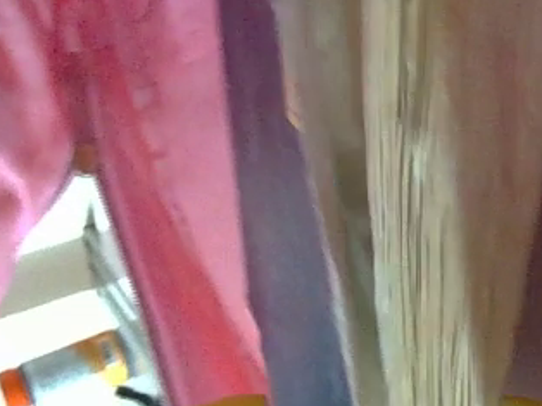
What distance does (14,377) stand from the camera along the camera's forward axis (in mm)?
640

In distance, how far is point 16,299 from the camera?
711mm

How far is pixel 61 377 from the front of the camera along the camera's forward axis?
25.22 inches

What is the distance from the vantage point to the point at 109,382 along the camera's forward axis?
2.164 feet

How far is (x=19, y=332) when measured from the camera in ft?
2.385

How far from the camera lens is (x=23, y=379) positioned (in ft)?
2.088

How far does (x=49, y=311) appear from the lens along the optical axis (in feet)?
2.410
